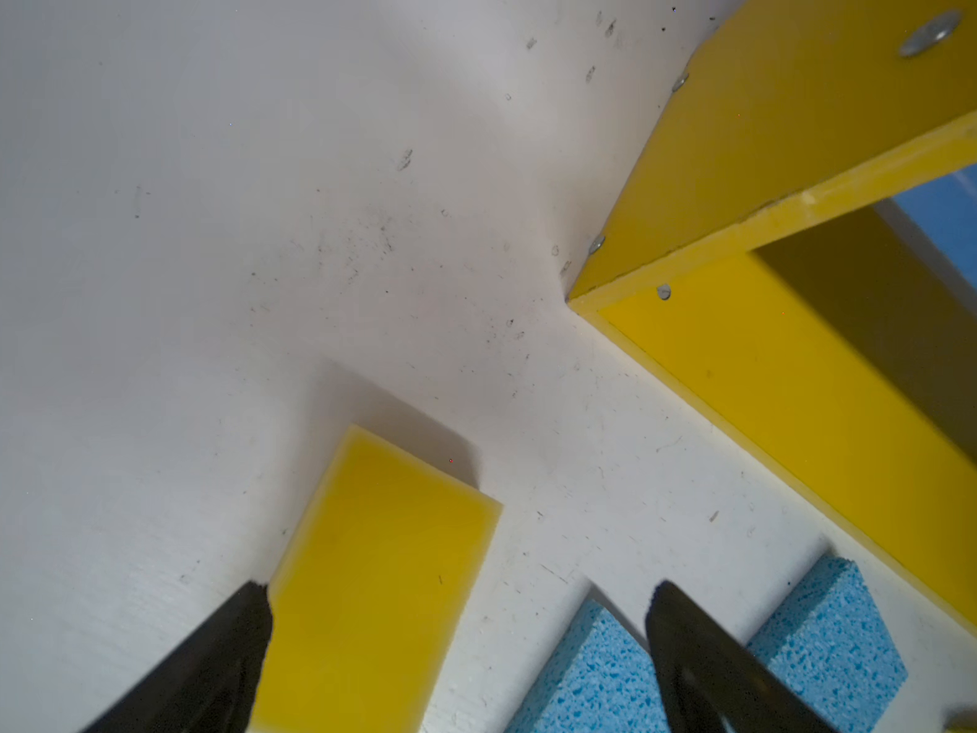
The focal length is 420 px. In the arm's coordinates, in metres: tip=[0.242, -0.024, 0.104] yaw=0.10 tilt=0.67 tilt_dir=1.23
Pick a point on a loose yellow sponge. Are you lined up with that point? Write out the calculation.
Loose yellow sponge: at (372, 579)
Spot straight below the gripper: (395, 533)
Error right in the image ≈ -0.008 m
Error up in the image ≈ -0.015 m
Image right, in the arm's axes = (cos(yaw), sin(yaw)) = (cos(0.10), sin(0.10)) = (0.995, 0.100)
Image up, in the arm's axes = (-sin(yaw), cos(yaw)) = (-0.100, 0.995)
Move = error right · image right + error up · image up = -0.008 · (0.995, 0.100) + (-0.015) · (-0.100, 0.995) = (-0.006, -0.016) m
New position = tip + move = (0.242, -0.024) + (-0.006, -0.016) = (0.236, -0.040) m
Length of the move = √((-0.006)² + (-0.016)²) = 0.017 m
Lined up (within 0.02 m)? 0.017 < 0.02, so yes
